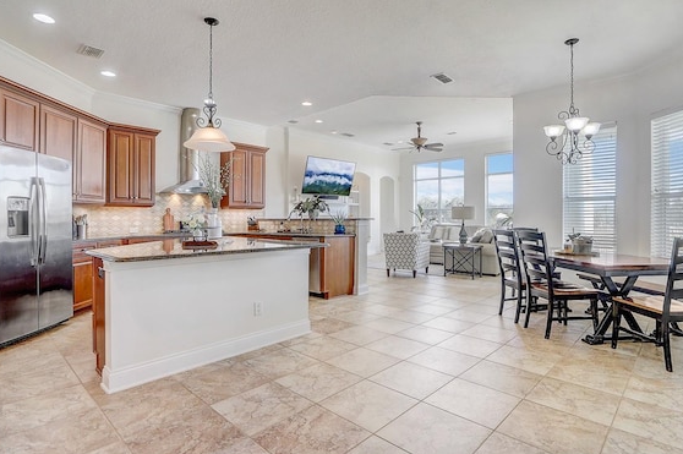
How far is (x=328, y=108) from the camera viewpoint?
629 centimetres

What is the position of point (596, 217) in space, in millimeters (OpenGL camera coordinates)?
(3445, 133, -5020)

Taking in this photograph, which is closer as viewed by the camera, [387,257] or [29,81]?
[29,81]

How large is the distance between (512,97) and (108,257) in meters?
5.56

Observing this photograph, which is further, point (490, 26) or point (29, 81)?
point (29, 81)

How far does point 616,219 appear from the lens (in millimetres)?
4846

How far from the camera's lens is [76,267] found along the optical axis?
4.48 meters

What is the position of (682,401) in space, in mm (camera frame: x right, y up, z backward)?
(2147, -1101, -2343)

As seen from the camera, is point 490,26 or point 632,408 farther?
point 490,26

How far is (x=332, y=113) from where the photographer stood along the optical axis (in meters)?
7.43

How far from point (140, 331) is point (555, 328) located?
12.7 feet

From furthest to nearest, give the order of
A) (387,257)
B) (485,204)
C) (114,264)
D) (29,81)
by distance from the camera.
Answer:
(485,204) → (387,257) → (29,81) → (114,264)

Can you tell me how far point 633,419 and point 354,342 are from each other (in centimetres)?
211

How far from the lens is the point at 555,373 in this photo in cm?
280

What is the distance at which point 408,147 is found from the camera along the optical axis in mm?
11132

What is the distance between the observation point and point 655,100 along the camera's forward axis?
4345 mm

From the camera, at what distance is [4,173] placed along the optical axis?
11.3 feet

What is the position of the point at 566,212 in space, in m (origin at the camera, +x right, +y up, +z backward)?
(3.18, 0.21, -5.29)

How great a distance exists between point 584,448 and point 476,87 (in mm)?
4528

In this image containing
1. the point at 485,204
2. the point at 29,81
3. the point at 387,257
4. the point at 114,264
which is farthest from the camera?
the point at 485,204

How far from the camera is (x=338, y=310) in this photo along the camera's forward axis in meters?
4.79

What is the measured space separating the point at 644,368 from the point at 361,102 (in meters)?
5.38

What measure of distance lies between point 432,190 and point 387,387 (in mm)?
9575
